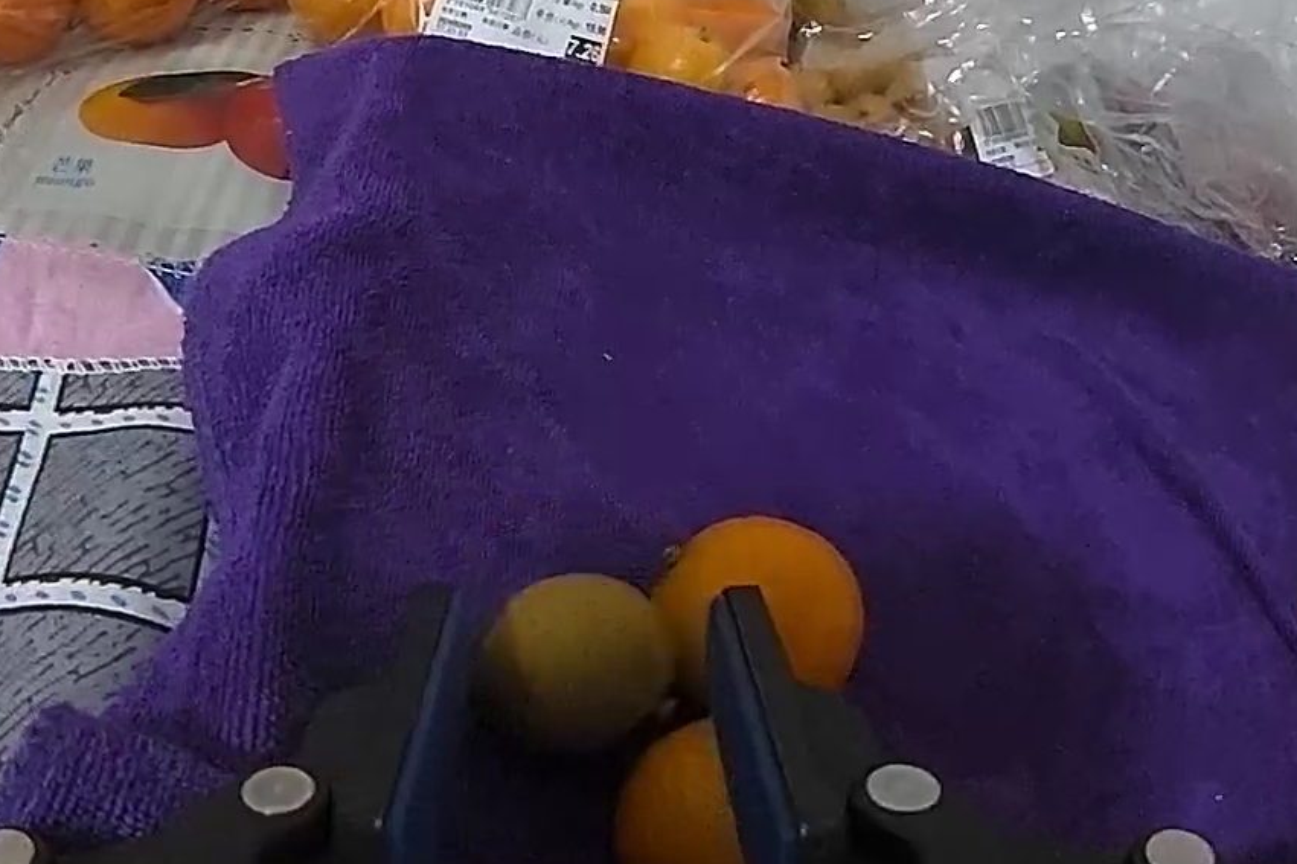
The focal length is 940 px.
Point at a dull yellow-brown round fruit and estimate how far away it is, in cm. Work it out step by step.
Location: (581, 648)
Endpoints: (575, 575), (575, 752)
Size in pixels = 752 - 575 = 177 px
True size ~ 2.5 cm
Distance from the camera = focal length * true size / size in pixels = 940 * 2.5 / 177 = 13.3 cm
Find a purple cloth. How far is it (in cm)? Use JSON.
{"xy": [546, 317], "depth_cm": 19.4}
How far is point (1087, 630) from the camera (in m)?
0.18
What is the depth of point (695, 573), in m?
0.14
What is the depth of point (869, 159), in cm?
23.4
